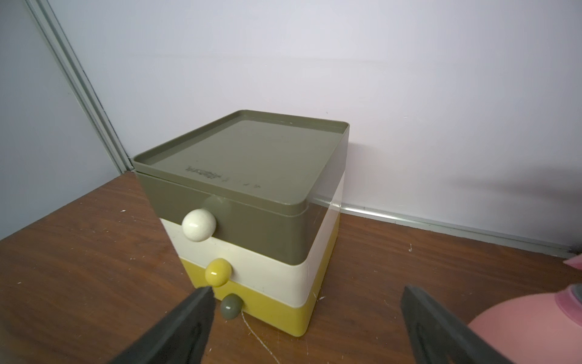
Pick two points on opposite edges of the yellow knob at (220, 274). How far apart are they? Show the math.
Physical size ≈ 2.7 cm
Opposite edges: (209, 263), (227, 281)
Size in pixels = √((227 - 209)² + (281 - 263)²) = 25 px
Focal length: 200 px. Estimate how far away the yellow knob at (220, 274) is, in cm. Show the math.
Depth = focal length × physical size / size in pixels = 200 × 2.7 / 25 = 21.6 cm
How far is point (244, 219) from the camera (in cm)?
18.3
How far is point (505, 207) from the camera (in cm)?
38.1
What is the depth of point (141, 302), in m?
0.330
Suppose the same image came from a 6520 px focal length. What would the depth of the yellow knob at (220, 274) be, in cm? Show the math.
Depth = focal length × physical size / size in pixels = 6520 × 2.7 / 25 = 704.2 cm
